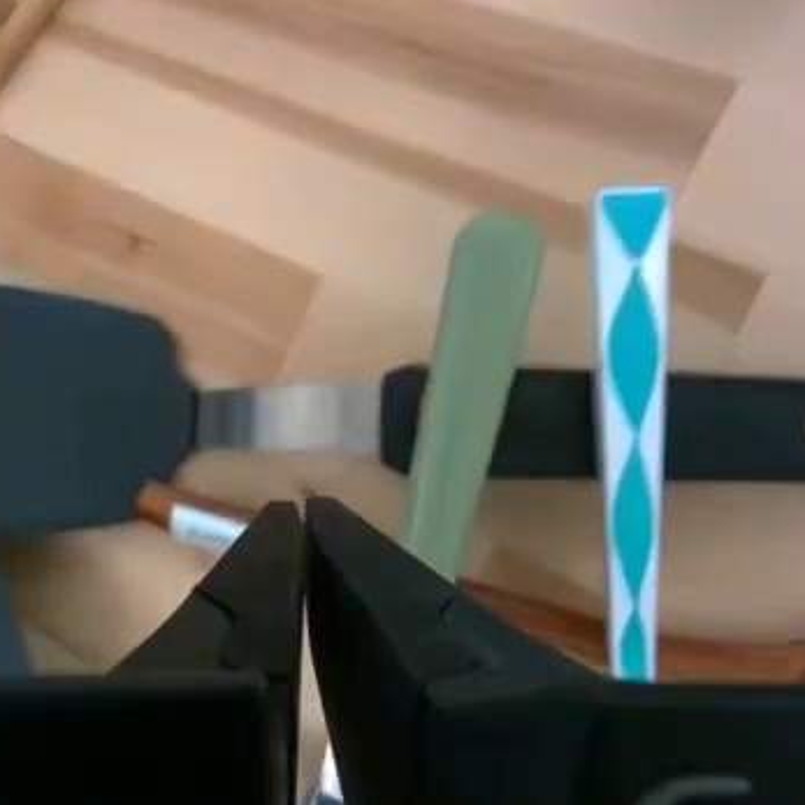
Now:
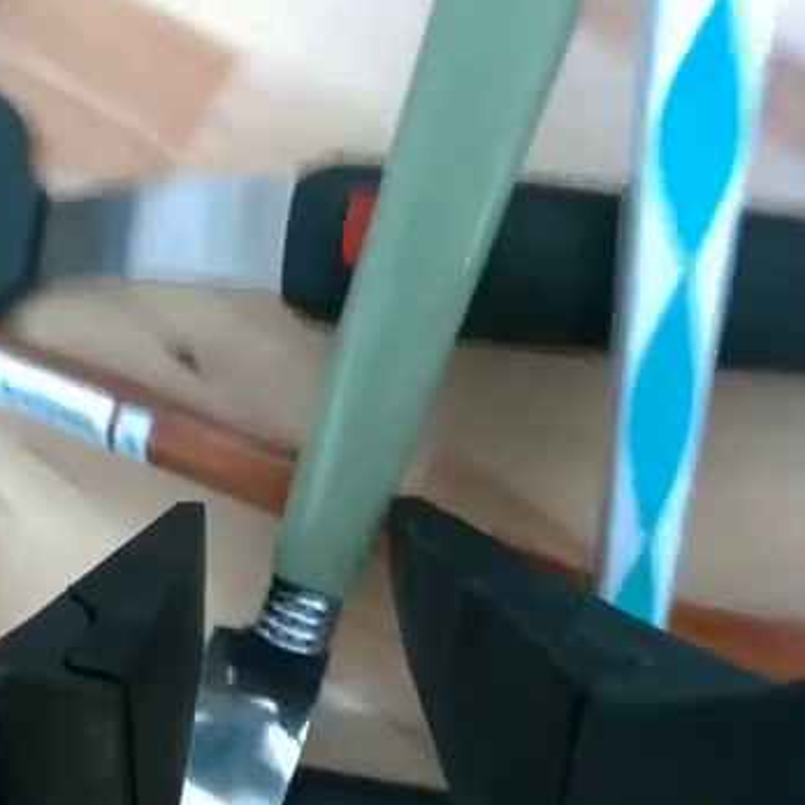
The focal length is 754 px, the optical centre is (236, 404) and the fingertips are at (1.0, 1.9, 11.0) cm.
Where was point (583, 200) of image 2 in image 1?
[567, 375]
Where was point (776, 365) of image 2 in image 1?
[711, 476]
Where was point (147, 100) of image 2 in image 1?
[255, 311]
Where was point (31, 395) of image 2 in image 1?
[210, 535]
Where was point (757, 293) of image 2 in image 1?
[684, 427]
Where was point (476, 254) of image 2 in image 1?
[496, 416]
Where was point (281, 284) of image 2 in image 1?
[380, 449]
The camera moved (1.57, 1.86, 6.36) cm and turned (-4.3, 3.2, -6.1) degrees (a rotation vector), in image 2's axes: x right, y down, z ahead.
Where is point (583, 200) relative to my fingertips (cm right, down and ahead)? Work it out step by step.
In image 1: (567, 375)
Lens distortion: small
Without the rotation = (567, 375) rotated by (4.3, -3.2, 6.1) degrees = (523, 352)
Parallax in y = 352 - 200 = 152 px
Pixels from centre = 352 - 404 = -52 px
Depth = (focal length × move down - pixels from centre × move ahead) / parallax = (754 × 1.86 - (-52) × 6.36) / 152 = (1402.44 - (-330.72)) / 152 = 1733.16 / 152 = 11.4 cm
Right of the camera = (x - centre x) × depth / focal length = (583 - 236) × 11.4 / 754 = 5.2 cm
Down from the camera = (y - centre y) × depth / focal length = (200 - 404) × 11.4 / 754 = -3.1 cm
From the fingertips = (right, down, depth) - fingertips = (5.2, -3.1, 11.4) - (1.0, 1.9, 11.0) = (4.2, -5.0, 0.4) cm
Is that point where the fingertips would close? no
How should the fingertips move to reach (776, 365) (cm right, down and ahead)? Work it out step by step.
In image 1: (711, 476)
Lens distortion: small
Without the rotation = (711, 476) rotated by (4.3, -3.2, 6.1) degrees = (644, 464)
Parallax in x = 644 - 776 = -132 px
Pixels from centre = 644 - 236 = 408 px
Depth = (focal length × move right - pixels from centre × move ahead) / parallax = (754 × 1.57 - 408 × 6.36) / (-132) = (1183.78 - 2594.88) / (-132) = -1411.1 / (-132) = 10.7 cm
Right of the camera = (x - centre x) × depth / focal length = (776 - 236) × 10.7 / 754 = 7.7 cm
Down from the camera = (y - centre y) × depth / focal length = (365 - 404) × 10.7 / 754 = -0.6 cm
From the fingertips = (right, down, depth) - fingertips = (7.7, -0.6, 10.7) - (1.0, 1.9, 11.0) = (6.7, -2.5, -0.3) cm
Is that point where the fingertips would close? no
